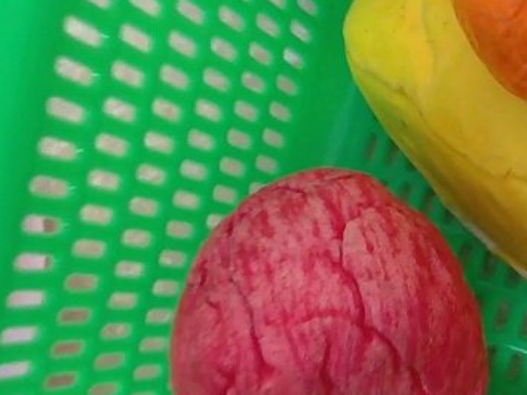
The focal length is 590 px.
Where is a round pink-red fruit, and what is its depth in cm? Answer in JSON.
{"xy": [330, 333], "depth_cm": 9.9}
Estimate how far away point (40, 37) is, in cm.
10.0
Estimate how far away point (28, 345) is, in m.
0.115
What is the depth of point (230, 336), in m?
0.106
